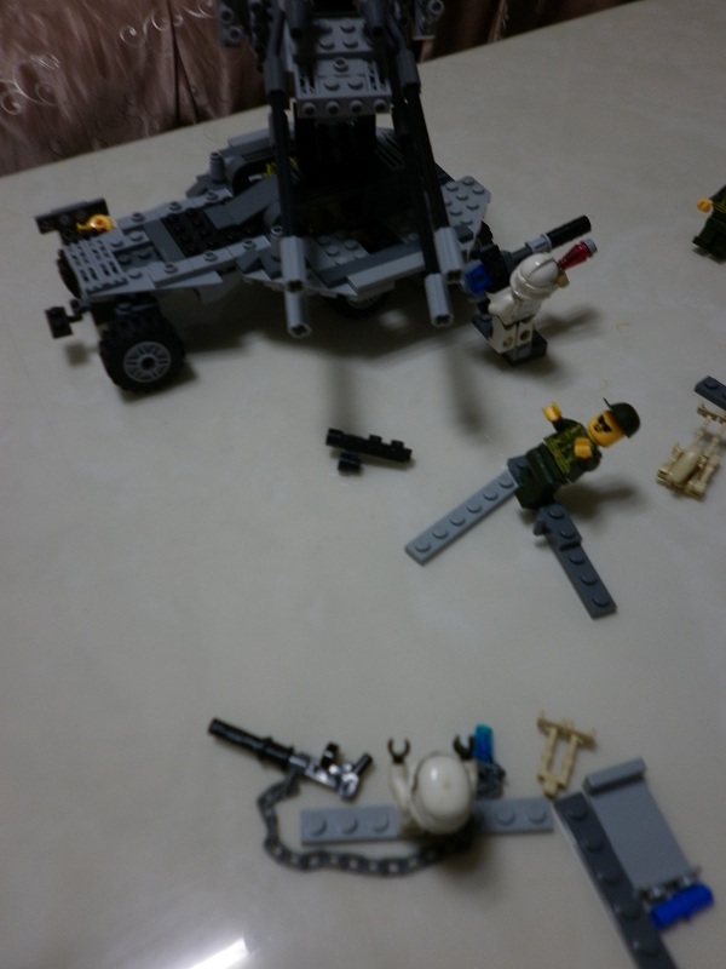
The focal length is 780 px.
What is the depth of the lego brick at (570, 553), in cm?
24.9
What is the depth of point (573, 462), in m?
0.248
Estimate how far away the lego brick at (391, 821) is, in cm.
20.1
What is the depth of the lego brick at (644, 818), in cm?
19.5
